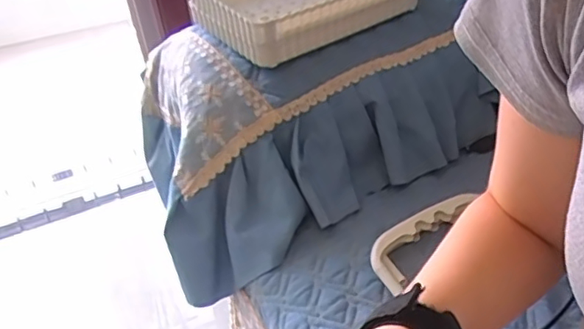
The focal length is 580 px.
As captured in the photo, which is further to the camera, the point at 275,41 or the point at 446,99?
the point at 446,99

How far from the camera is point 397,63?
794 mm

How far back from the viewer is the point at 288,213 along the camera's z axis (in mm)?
699

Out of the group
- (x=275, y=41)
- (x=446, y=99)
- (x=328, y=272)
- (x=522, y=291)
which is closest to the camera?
(x=522, y=291)

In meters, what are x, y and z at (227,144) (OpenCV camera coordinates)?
(-0.078, -0.024, 0.734)

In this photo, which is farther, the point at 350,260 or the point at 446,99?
the point at 446,99

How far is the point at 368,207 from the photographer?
2.486 ft

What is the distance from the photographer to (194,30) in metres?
0.88

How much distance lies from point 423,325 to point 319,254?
0.39m

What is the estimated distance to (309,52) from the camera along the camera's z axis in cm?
78.4

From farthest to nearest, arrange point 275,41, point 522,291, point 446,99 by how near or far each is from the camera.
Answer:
1. point 446,99
2. point 275,41
3. point 522,291

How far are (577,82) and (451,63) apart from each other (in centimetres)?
60.8

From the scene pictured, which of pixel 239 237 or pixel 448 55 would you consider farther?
pixel 448 55

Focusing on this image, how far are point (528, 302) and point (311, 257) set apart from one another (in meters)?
0.34

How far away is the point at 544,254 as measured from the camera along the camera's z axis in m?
0.37

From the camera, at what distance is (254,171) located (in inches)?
28.71

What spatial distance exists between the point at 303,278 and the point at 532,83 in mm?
439

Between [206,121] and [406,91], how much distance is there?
276mm

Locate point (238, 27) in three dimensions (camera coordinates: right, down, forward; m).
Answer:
(-0.069, -0.178, 0.763)

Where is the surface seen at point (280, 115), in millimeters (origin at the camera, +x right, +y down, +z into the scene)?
(-14, -63, 743)

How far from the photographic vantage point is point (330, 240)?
2.323 ft

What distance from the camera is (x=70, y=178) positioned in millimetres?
1887
